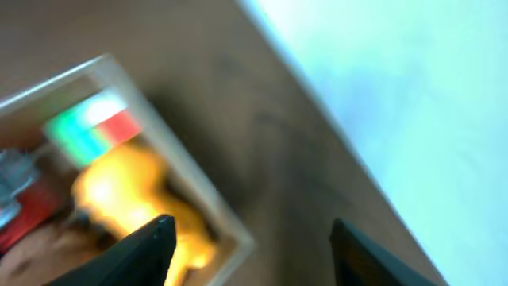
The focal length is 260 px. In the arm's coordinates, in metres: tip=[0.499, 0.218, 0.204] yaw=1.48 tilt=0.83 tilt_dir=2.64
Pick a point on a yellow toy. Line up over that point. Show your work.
Yellow toy: pixel (119, 191)
Spot straight below the gripper: (183, 229)
Gap right in the image ≈ -0.054 m
Gap up in the image ≈ 0.028 m
Image right, in the arm's axes = (cos(yaw), sin(yaw)) = (cos(1.48), sin(1.48)) = (0.091, 0.996)
Image up, in the arm's axes = (-sin(yaw), cos(yaw)) = (-0.996, 0.091)
Move = gap right × image right + gap up × image up = -0.054 × (0.091, 0.996) + 0.028 × (-0.996, 0.091) = (-0.033, -0.051) m
New position = tip + move = (0.499, 0.218) + (-0.033, -0.051) = (0.466, 0.167) m
Distance to move = √((-0.033)² + (-0.051)²) = 0.061 m
Lined up before the move (within 0.02 m)? 0.061 ≥ 0.02, so no
